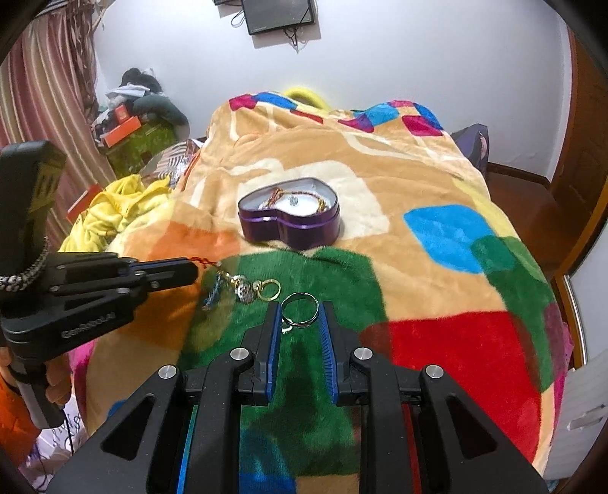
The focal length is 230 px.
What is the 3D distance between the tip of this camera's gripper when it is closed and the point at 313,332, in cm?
2.9

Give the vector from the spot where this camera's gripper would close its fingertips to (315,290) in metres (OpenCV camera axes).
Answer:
(0.014, -0.007, 0.047)

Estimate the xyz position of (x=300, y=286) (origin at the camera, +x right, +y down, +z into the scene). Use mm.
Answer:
(3, 27, 181)

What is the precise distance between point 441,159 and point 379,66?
1002 mm

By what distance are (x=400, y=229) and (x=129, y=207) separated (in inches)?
24.89

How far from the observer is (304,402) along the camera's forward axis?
11.7cm

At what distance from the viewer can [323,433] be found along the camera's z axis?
0.335 ft

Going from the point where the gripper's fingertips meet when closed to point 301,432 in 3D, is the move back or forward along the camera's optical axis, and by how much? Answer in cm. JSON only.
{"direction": "back", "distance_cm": 2.5}

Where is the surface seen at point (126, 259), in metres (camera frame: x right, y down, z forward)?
(-0.133, 0.006, 0.149)

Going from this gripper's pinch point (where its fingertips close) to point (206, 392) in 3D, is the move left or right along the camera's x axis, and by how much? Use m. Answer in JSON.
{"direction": "left", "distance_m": 0.027}

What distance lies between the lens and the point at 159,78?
1.185 meters

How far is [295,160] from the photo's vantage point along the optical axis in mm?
331

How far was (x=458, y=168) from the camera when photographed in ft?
1.358

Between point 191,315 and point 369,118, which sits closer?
point 191,315

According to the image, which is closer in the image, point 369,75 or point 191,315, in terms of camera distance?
point 191,315

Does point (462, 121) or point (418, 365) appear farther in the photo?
point (462, 121)

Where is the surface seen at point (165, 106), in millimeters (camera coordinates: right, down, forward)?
(-932, -1039, 1249)

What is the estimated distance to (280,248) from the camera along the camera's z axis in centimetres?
22.0

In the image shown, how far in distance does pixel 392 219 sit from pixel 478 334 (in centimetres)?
14.2

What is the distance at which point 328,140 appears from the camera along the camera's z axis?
34.6 cm

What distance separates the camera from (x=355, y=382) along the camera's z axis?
6.6 centimetres

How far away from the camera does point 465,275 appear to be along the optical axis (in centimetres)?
15.2

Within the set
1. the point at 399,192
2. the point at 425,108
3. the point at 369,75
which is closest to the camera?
the point at 399,192

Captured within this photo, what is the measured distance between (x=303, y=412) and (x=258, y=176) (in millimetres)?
305

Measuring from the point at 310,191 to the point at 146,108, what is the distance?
1.663 metres

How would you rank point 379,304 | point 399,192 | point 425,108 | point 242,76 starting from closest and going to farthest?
point 379,304 → point 399,192 → point 425,108 → point 242,76

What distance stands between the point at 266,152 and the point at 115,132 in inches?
58.05
